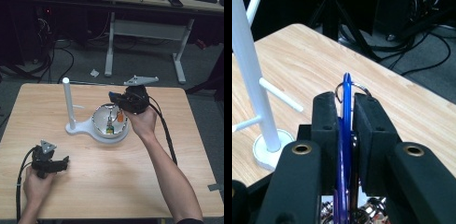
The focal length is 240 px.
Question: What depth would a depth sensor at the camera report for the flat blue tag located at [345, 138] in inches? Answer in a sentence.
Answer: Relative to the camera, the flat blue tag located at [345, 138] sits at a depth of 3.8in.

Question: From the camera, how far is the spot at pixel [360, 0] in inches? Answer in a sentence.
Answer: The spot at pixel [360, 0] lies at roughly 55.9in from the camera.

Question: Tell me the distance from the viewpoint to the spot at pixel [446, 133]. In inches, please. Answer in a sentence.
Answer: The z-distance from the camera to the spot at pixel [446, 133] is 14.4in.

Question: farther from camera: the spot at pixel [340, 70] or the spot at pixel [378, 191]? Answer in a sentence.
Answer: Given the spot at pixel [340, 70] and the spot at pixel [378, 191], the farther one from the lens is the spot at pixel [340, 70].

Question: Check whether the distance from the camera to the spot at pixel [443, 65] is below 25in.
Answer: No.

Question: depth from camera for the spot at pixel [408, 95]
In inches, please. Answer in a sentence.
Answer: Relative to the camera, the spot at pixel [408, 95] sits at a depth of 16.4in.

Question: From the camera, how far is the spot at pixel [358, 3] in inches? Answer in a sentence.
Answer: The camera is separated from the spot at pixel [358, 3] by 56.9in.

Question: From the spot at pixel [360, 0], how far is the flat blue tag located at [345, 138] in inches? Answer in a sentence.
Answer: Taking depth into account, the spot at pixel [360, 0] and the flat blue tag located at [345, 138] are 58.8in apart.

